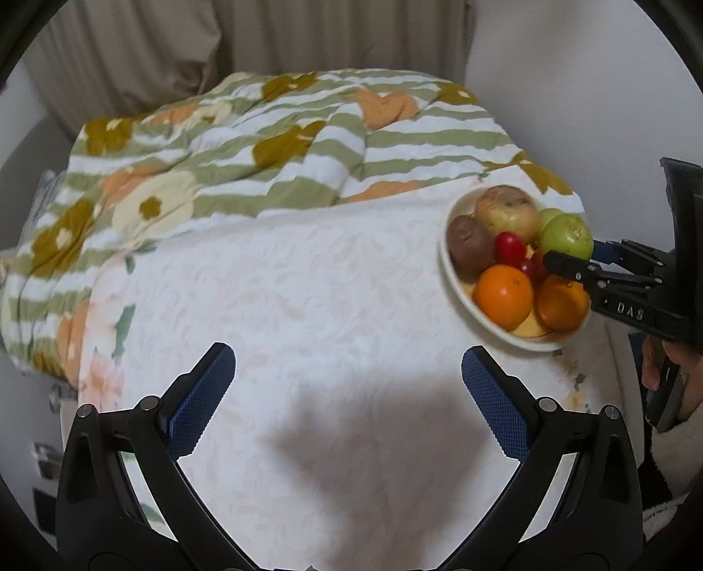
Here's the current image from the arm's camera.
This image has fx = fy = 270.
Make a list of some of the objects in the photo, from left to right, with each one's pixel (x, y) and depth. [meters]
1. striped floral blanket: [251, 145]; 0.619 m
2. brown round fruit: [471, 248]; 0.212 m
3. brown round fruit: [502, 208]; 0.224 m
4. orange fruit: [505, 294]; 0.196 m
5. small red fruit: [510, 250]; 0.207 m
6. small red fruit: [527, 266]; 0.221 m
7. small red fruit: [541, 273]; 0.218 m
8. white bowl: [553, 341]; 0.193 m
9. orange fruit: [562, 304]; 0.190 m

